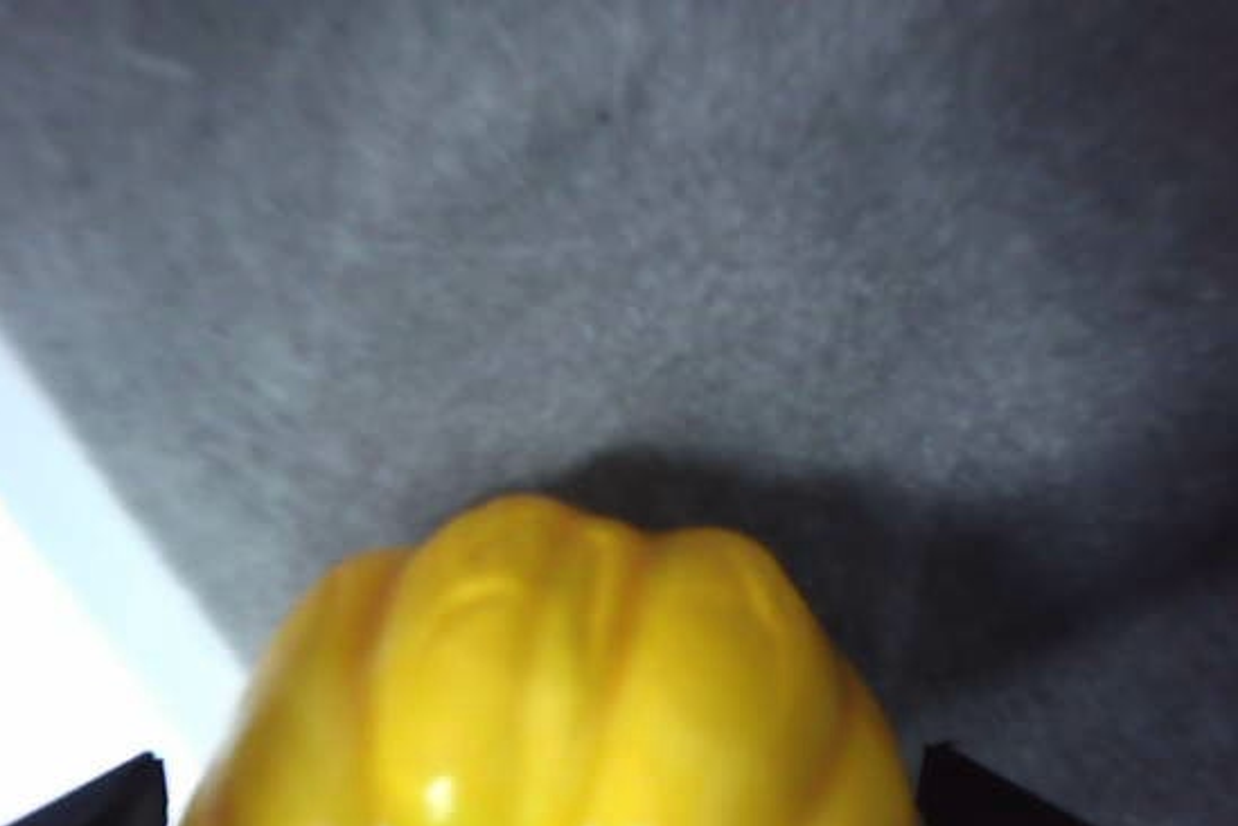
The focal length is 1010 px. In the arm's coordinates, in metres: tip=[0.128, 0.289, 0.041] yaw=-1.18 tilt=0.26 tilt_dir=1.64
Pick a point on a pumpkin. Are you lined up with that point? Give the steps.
Pumpkin: pixel (558, 791)
Spot straight below the gripper: (549, 782)
Gap right in the picture ≈ 0.009 m
Gap up in the picture ≈ 0.019 m
Picture right, in the arm's axes = (cos(yaw), sin(yaw)) = (cos(-1.18), sin(-1.18)) = (0.381, -0.925)
Picture up, in the arm's axes = (-sin(yaw), cos(yaw)) = (0.925, 0.381)
Move = gap right × picture right + gap up × picture up = 0.009 × (0.381, -0.925) + 0.019 × (0.925, 0.381) = (0.021, -0.001) m
New position = tip + move = (0.128, 0.289) + (0.021, -0.001) = (0.149, 0.288) m
Distance to move = √(0.021² + (-0.001)²) = 0.021 m
Lined up (within 0.02 m)? 0.021 ≥ 0.02, so no
